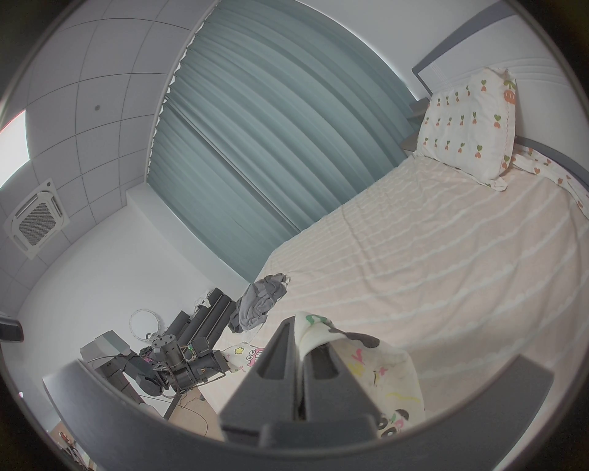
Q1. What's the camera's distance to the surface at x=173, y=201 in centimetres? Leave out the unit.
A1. 228

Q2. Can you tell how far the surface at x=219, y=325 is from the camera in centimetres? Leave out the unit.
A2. 214

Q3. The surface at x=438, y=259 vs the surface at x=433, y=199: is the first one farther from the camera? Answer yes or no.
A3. no

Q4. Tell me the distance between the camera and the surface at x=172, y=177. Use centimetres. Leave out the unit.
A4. 199

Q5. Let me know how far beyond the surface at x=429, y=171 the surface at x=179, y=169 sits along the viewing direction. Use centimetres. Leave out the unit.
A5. 128

